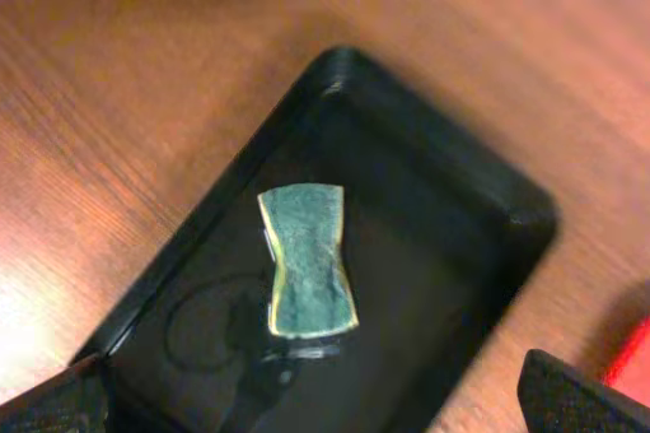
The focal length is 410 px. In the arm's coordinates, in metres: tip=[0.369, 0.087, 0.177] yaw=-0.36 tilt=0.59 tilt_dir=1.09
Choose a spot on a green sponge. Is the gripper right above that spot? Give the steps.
Green sponge: at (312, 310)
Where the gripper would land: (296, 320)
Offset right in the image ≈ 0.008 m
Offset up in the image ≈ 0.006 m
Image right, in the arm's axes = (cos(yaw), sin(yaw)) = (cos(-0.36), sin(-0.36)) = (0.936, -0.352)
Image up, in the arm's axes = (-sin(yaw), cos(yaw)) = (0.352, 0.936)
Move = offset right * image right + offset up * image up = 0.008 * (0.936, -0.352) + 0.006 * (0.352, 0.936) = (0.010, 0.003) m
New position = tip + move = (0.369, 0.087) + (0.010, 0.003) = (0.379, 0.090) m
Distance to move = sqrt(0.010^2 + 0.003^2) = 0.010 m
Lined up (within 0.02 m)? 0.010 < 0.02, so yes
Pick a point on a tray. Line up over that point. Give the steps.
Tray: at (450, 220)
Where the gripper would land: (296, 320)
Offset right in the image ≈ 0.107 m
Offset up in the image ≈ 0.067 m
Image right, in the arm's axes = (cos(yaw), sin(yaw)) = (cos(-0.36), sin(-0.36)) = (0.936, -0.352)
Image up, in the arm's axes = (-sin(yaw), cos(yaw)) = (0.352, 0.936)
Move = offset right * image right + offset up * image up = 0.107 * (0.936, -0.352) + 0.067 * (0.352, 0.936) = (0.124, 0.025) m
New position = tip + move = (0.369, 0.087) + (0.124, 0.025) = (0.493, 0.112) m
Distance to move = sqrt(0.124^2 + 0.025^2) = 0.126 m
Lined up before moving (within 0.02 m)? 0.126 >= 0.02, so no
